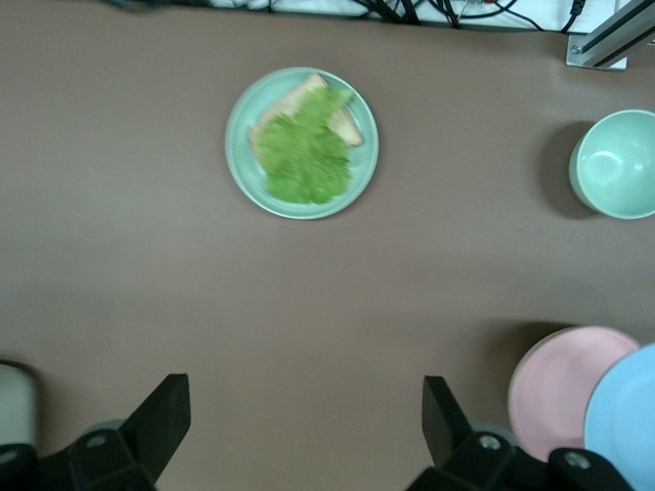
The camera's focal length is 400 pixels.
Query: From this vantage point, how far off is point 72,431? No need to be exact. Spell it out.
Result: Fifty-six centimetres
Query: the depth at point 434,259? No need to be exact. Spell it out.
Result: Fifty-four centimetres
Query: Give me the range from the camera to point 85,420. No need to be exact. Spell it out.
Result: Fifty-six centimetres
Query: Point 170,343 — depth? No need to be exact. Spell it out.
Result: Fifty-six centimetres
Query: For this image, determine the depth of point 405,474. No need to be exact. Spell it out.
Result: Fifty-five centimetres
Query: Estimate how far from the lens point 216,229 is. No need to be exact. Spell it out.
Result: Fifty-five centimetres
Query: Is point 275,388 at less than 32 centimetres from the camera? (yes/no)
Result: No
